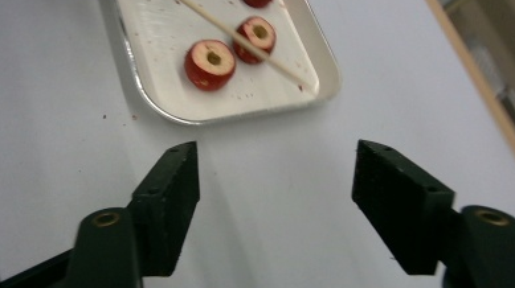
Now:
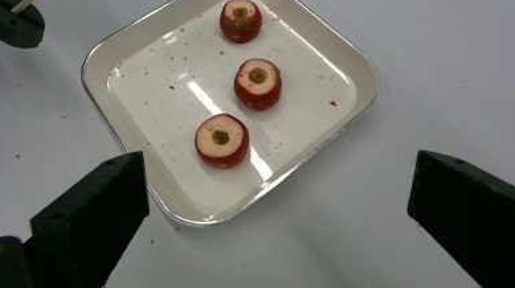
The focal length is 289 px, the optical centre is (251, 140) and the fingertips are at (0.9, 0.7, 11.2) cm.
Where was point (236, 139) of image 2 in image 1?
[226, 66]
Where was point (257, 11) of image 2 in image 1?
out of view
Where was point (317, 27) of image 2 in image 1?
[312, 28]
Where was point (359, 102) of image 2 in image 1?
[319, 96]
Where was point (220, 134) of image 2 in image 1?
[213, 56]
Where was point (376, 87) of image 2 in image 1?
[336, 90]
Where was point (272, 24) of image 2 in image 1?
[278, 7]
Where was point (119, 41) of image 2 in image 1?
out of view
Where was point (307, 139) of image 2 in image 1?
[273, 102]
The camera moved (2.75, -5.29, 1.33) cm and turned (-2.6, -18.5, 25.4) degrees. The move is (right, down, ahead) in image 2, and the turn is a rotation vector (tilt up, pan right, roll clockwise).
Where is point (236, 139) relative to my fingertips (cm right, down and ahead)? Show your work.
Match in image 1: (226, 66)
Lens distortion: small
Without the rotation = (226, 66) rotated by (2.6, 18.5, -25.4) degrees = (284, 49)
Parallax in y = 49 − 139 = -90 px
Pixels from centre = 49 − 140 = -91 px
Depth = (focal length × move down − pixels from centre × move ahead) / parallax = (289 × (-5.29) − (-91) × 1.33) / (-90) = (-1528.81 − (-121.03)) / (-90) = -1407.78 / (-90) = 15.6 cm
Right of the camera = (x − centre x) × depth / focal length = (236 − 251) × 15.6 / 289 = -0.8 cm
Down from the camera = (y − centre y) × depth / focal length = (139 − 140) × 15.6 / 289 = -0.1 cm
Offset = (right, down, depth) − fingertips = (-0.8, -0.1, 15.6) − (0.9, 0.7, 11.2) = (-1.7, -0.8, 4.4) cm
Between the fingers? no
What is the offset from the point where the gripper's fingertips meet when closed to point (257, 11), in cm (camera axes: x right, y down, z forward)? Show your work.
Match in image 1: out of view, so can't triangulate
Depth ≈ 19.7 cm
Right of the camera = (x − centre x) × depth / focal length = (257 − 251) × 19.7 / 289 = 0.4 cm
Down from the camera = (y − centre y) × depth / focal length = (11 − 140) × 19.7 / 289 = -8.8 cm
Offset = (right, down, depth) − fingertips = (0.4, -8.8, 19.7) − (0.9, 0.7, 11.2) = (-0.5, -9.5, 8.5) cm
Between the fingers? no
